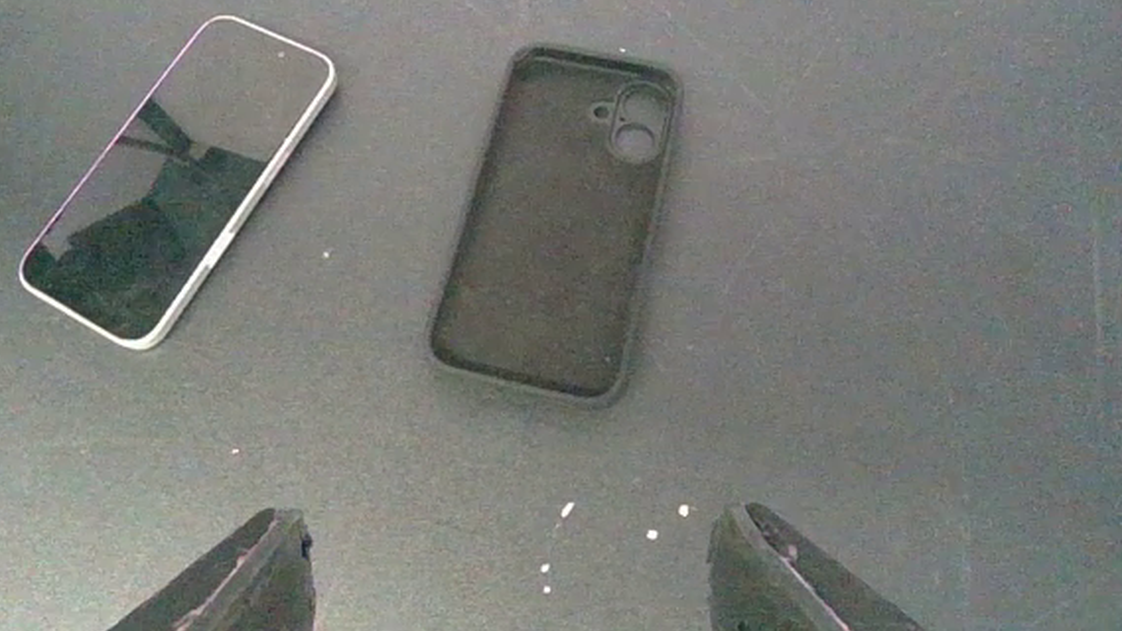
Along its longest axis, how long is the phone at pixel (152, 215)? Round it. Approx. 6 in.
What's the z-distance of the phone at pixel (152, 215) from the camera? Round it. Approx. 13 in.
